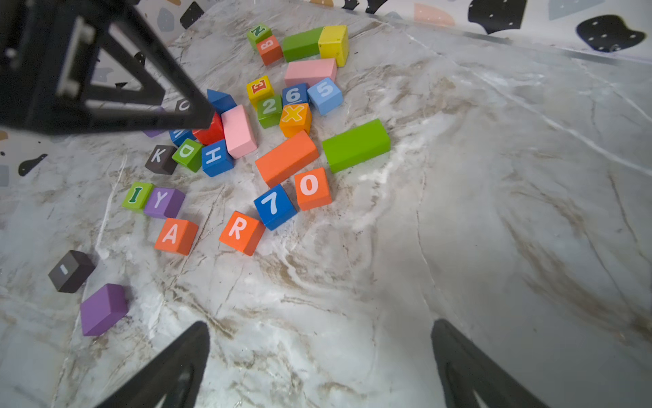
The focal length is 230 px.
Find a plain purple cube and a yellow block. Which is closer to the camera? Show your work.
Plain purple cube: at (105, 309), depth ≈ 20.3 cm
Yellow block: at (333, 38), depth ≈ 26.0 cm
Compare the depths: 20.3 < 26.0
Closer: plain purple cube
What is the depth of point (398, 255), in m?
0.179
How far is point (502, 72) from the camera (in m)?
0.227
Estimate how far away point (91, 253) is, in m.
0.253
